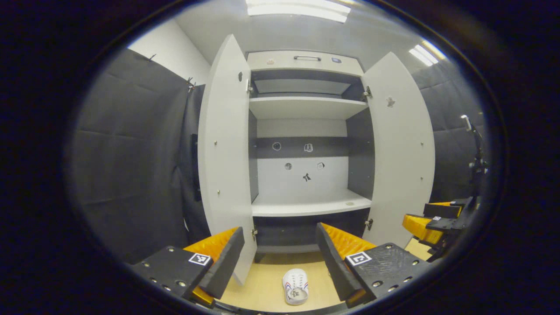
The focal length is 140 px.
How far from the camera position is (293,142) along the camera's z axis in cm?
67.8

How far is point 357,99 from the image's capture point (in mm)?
527

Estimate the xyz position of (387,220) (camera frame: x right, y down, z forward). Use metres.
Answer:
(0.359, 0.232, 0.316)

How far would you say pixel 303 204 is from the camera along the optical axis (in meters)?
0.518

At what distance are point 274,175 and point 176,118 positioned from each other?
76.7cm

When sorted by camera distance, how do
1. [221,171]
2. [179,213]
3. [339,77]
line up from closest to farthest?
[221,171]
[339,77]
[179,213]

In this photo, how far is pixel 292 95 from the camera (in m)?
0.697

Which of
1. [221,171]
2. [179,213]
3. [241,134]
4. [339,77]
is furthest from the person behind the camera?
[179,213]

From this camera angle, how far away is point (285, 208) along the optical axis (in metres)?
0.467

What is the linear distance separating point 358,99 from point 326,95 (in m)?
0.227

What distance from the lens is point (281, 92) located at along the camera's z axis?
27.47 inches

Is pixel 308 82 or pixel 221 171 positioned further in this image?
pixel 308 82

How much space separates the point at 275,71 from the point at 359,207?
27.86 inches

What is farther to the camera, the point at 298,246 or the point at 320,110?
the point at 320,110

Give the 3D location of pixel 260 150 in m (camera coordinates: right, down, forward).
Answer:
(-0.094, -0.050, 0.669)

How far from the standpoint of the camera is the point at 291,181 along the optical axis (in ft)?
2.206

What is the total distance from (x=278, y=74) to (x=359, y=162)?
58.5 cm

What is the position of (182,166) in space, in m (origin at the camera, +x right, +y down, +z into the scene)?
(-0.575, 0.048, 0.677)

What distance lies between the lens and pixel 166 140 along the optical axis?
0.634 meters

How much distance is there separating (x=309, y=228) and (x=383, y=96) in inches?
28.30

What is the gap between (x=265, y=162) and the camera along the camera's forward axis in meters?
0.668

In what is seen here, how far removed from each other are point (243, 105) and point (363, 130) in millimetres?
500
